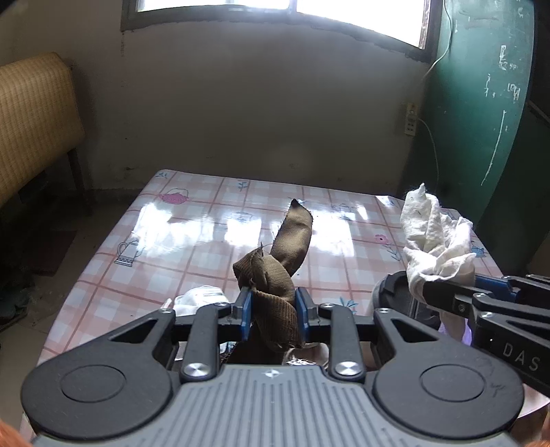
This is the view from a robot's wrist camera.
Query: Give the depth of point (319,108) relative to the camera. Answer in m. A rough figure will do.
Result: 1.01
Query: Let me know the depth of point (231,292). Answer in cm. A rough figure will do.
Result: 36
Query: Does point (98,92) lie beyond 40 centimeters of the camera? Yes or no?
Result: Yes
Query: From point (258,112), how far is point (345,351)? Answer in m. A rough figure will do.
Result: 1.09
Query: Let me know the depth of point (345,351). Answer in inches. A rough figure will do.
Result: 3
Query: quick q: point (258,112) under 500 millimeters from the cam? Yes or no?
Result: No
